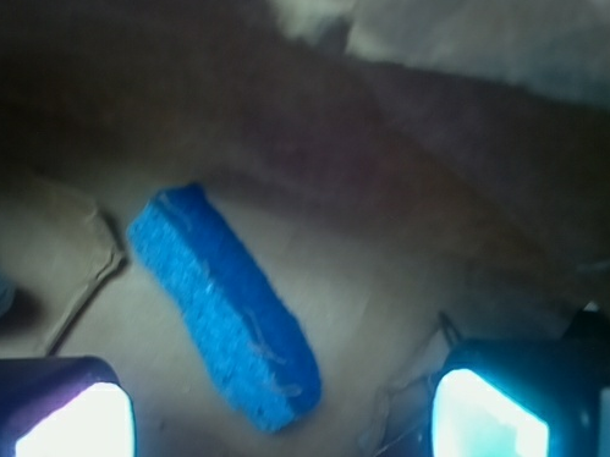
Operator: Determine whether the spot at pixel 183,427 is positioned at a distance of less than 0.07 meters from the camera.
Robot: No
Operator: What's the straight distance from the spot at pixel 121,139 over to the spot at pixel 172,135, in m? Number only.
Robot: 0.018
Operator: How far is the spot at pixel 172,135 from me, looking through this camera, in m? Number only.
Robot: 0.122
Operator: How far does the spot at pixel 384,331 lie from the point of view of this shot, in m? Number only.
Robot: 0.127
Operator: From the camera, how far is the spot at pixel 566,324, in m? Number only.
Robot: 0.127
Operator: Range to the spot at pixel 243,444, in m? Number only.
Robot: 0.115
